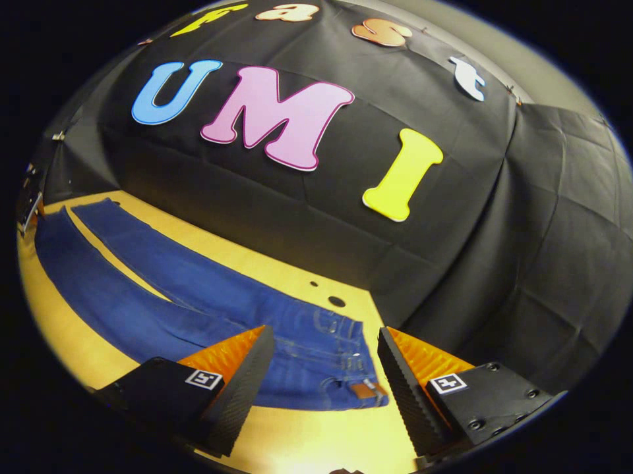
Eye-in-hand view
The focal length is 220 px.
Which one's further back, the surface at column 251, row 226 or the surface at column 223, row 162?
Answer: the surface at column 251, row 226
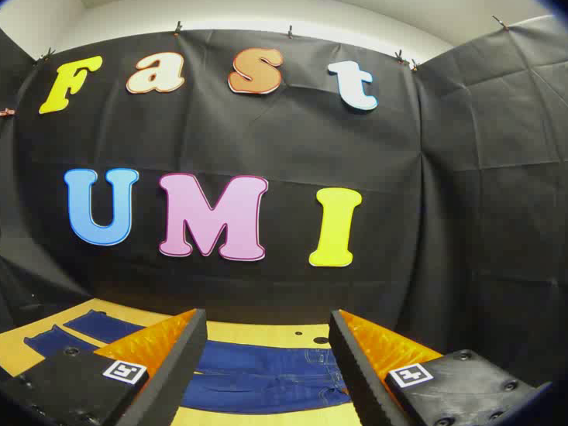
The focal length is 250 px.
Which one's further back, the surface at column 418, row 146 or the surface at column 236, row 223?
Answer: the surface at column 418, row 146
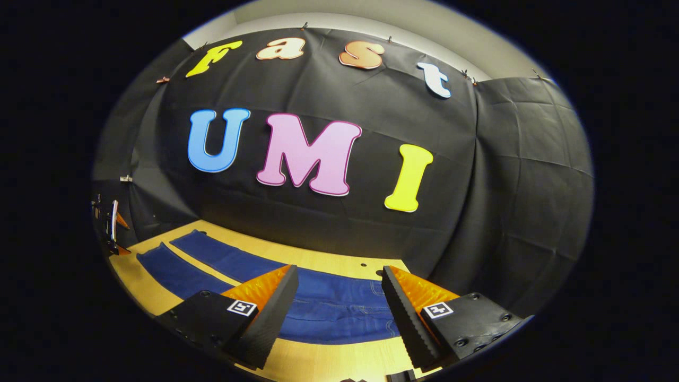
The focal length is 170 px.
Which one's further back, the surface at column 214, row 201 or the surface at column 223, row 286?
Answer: the surface at column 214, row 201
